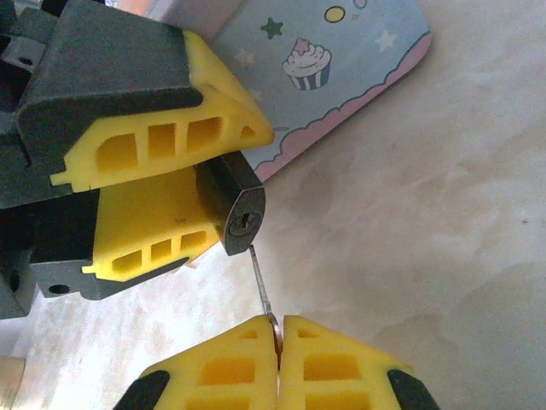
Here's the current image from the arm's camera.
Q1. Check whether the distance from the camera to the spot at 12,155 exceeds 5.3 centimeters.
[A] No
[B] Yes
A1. [B]

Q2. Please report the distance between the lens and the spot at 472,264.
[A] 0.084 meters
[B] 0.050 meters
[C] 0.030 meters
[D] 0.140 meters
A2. [A]

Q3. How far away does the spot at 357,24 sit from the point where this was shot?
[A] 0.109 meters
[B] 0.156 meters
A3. [A]

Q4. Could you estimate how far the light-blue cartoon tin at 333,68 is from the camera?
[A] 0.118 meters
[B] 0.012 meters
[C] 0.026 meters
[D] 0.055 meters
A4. [A]

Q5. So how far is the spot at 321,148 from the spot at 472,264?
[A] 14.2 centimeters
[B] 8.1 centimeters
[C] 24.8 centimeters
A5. [B]

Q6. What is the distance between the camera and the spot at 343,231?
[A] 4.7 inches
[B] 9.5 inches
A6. [A]

